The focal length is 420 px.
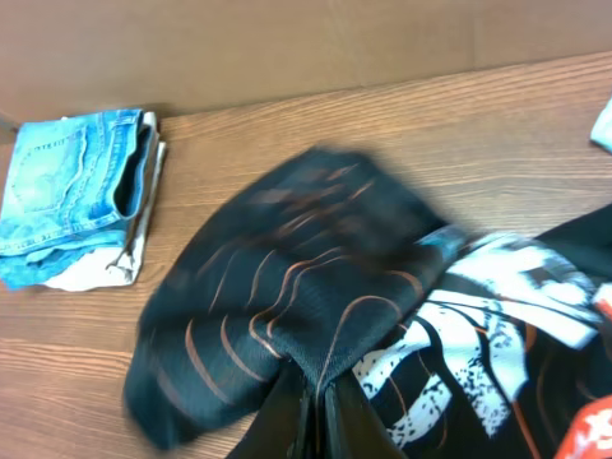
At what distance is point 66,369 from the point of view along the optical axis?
0.589 m

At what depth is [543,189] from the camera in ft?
1.429

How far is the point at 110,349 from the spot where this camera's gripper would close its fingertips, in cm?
56.6

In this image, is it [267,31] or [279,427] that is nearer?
[279,427]

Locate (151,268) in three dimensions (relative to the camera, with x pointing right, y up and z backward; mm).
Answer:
(-221, -56, -597)

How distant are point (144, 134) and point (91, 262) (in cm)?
19.9

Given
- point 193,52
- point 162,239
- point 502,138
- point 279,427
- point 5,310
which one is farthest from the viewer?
point 5,310

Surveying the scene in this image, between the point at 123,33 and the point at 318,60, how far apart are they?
0.249 meters

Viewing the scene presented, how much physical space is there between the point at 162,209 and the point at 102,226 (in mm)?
99

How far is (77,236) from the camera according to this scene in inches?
22.36

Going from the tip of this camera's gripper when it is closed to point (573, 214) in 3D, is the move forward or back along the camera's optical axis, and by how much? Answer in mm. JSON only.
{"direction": "forward", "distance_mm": 321}

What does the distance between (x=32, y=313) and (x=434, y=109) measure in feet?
2.191

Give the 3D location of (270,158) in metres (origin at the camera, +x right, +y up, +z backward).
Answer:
(-0.049, 0.100, -0.586)

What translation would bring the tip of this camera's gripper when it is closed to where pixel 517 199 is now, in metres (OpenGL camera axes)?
(0.228, 0.067, -0.347)

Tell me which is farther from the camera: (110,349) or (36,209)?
(36,209)

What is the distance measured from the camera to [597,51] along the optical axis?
46.2 centimetres

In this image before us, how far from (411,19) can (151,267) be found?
46.6cm

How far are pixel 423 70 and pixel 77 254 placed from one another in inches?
21.19

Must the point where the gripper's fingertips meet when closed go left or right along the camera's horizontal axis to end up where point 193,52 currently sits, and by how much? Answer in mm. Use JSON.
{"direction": "left", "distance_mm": 150}

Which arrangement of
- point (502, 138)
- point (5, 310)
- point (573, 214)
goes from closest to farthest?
point (573, 214)
point (502, 138)
point (5, 310)

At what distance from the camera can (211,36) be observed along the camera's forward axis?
1.676ft

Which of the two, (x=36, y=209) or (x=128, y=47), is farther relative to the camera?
(x=36, y=209)

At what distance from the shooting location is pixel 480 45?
47.5 cm

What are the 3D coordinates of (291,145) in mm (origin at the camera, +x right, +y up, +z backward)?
(-20, 117, -581)

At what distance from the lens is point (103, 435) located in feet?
1.742

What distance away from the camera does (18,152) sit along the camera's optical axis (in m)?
0.671

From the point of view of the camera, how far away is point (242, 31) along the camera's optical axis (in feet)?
1.633
